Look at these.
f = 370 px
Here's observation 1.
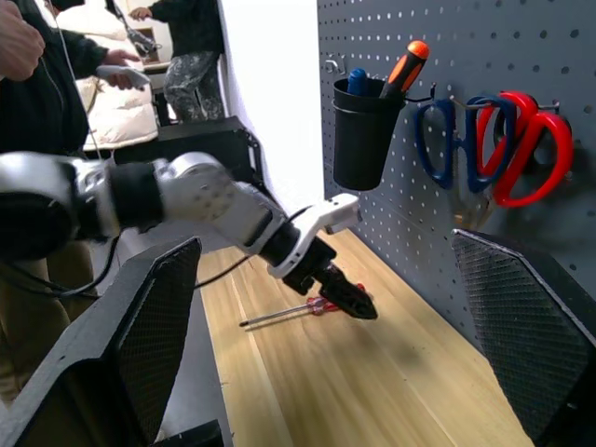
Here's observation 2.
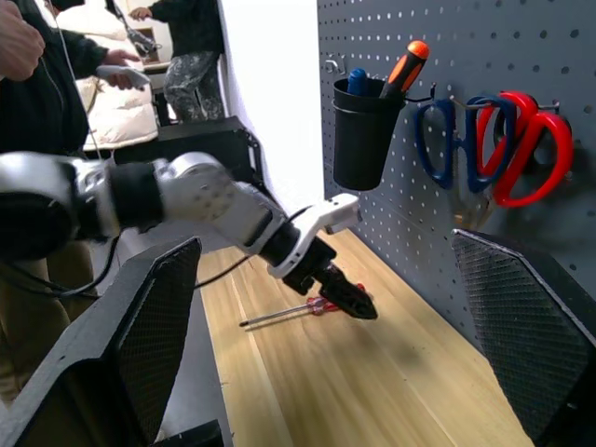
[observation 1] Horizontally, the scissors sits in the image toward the right.
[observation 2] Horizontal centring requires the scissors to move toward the left.
